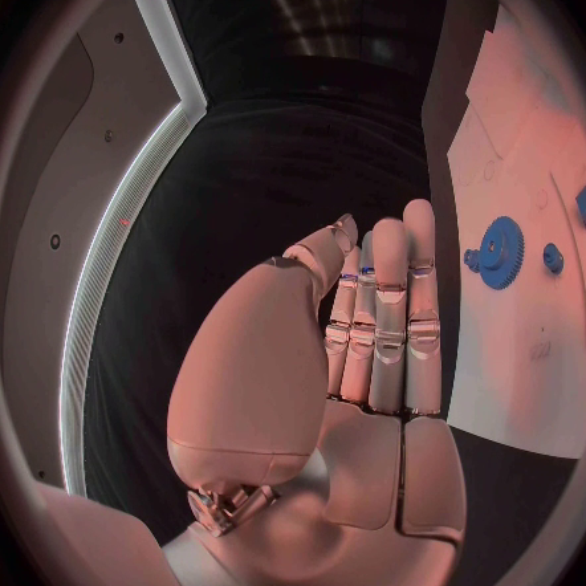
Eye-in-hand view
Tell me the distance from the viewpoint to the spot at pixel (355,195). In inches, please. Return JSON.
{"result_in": 26.5}
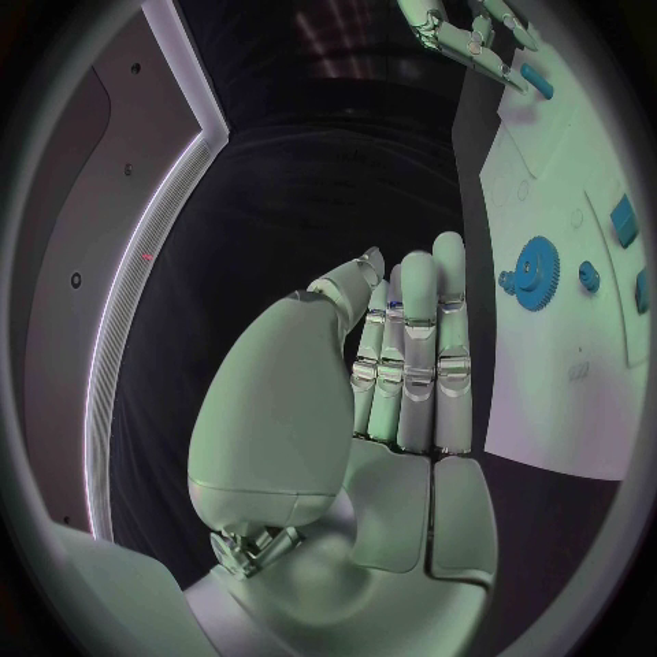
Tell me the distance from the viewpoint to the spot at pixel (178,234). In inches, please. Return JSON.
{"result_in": 32.9}
